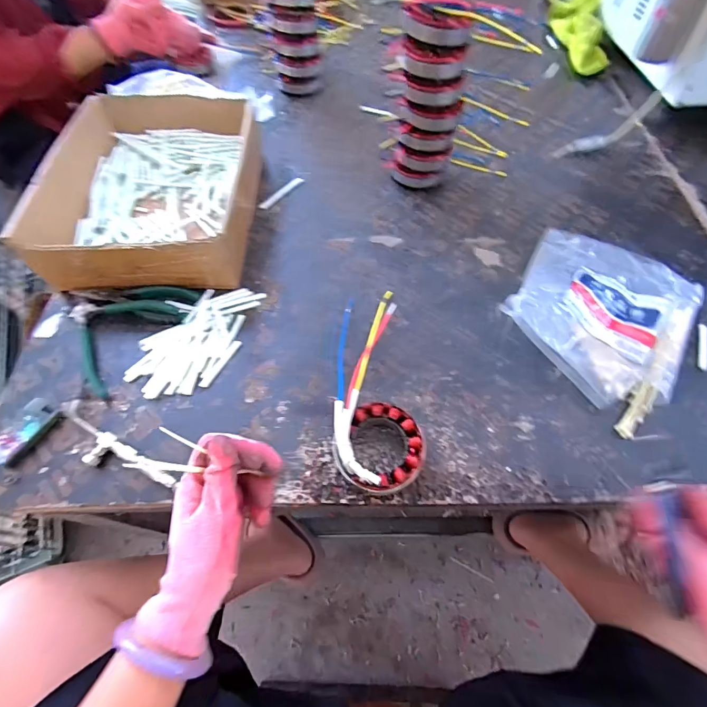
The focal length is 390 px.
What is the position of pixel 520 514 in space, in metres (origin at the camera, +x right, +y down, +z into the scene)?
(0.290, 0.279, 0.683)

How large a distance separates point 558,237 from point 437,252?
0.182m

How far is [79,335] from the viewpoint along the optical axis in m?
0.475

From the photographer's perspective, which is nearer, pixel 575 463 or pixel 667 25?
pixel 575 463

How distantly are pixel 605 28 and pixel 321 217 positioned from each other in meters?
0.786

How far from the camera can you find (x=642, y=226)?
56.9 centimetres

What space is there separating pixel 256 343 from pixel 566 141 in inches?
25.38

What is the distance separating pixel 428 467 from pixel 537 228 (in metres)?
0.404

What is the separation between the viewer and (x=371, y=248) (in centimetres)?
55.4

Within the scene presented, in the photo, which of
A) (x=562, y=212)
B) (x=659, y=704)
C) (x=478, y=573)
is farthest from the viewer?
(x=478, y=573)

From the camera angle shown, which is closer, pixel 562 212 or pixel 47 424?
pixel 47 424

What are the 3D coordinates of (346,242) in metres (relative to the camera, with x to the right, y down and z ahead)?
(-0.010, -0.159, 0.557)

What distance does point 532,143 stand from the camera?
681 mm

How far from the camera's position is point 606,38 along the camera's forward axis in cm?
81.0

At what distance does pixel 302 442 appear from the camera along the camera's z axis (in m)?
0.416

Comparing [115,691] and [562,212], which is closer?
[115,691]

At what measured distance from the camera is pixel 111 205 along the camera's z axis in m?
0.568

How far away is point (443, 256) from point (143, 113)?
659 millimetres

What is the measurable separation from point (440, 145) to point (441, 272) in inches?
7.56

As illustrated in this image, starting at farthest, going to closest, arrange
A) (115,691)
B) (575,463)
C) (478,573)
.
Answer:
1. (478,573)
2. (575,463)
3. (115,691)

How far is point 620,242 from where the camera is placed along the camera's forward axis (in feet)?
1.853

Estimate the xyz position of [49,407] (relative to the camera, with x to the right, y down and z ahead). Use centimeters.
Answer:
(-32.2, 5.7, 43.0)

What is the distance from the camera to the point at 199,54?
2.569 feet
